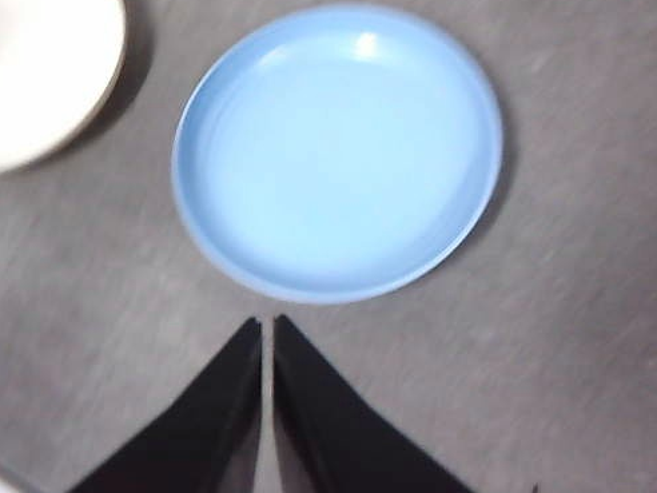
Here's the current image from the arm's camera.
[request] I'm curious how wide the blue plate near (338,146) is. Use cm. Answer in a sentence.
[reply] The width across the blue plate near (338,146) works out to 20.1 centimetres.
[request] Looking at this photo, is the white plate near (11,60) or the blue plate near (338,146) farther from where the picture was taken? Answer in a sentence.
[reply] As for the white plate near (11,60) and the blue plate near (338,146), the farther away is the white plate.
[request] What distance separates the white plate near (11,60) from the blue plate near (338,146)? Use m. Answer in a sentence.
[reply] The direct distance between the white plate near (11,60) and the blue plate near (338,146) works out to 0.279 metres.
